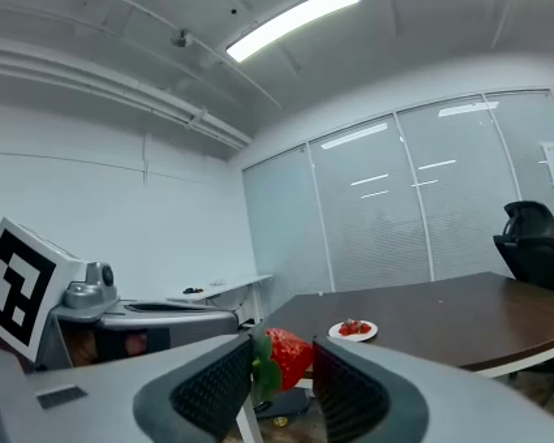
**How far back is the spot at column 308, row 215 relative to the spot at column 365, row 258, as seen by the camera? A rough figure will do. Tell me briefly.**
By about 0.4m.

**distance camera the spot at column 369, row 339
A rough figure will do. Tell me briefly.**
Approximately 0.5m.

**Which is farther from the spot the photo was taken from, the spot at column 269, row 417 or the strawberry at column 286, row 356? Tell me briefly.**
The spot at column 269, row 417, it's more distant.

**How far would I have to move to get from the spot at column 308, row 215 to the strawberry at column 286, row 356 in a straight line? A rough figure will do. Tell me briefly.**
Roughly 2.4m.

**Depth of the spot at column 376, row 189 from the viewer? A rough figure will do. Tell me briefly.**
About 2.0m.

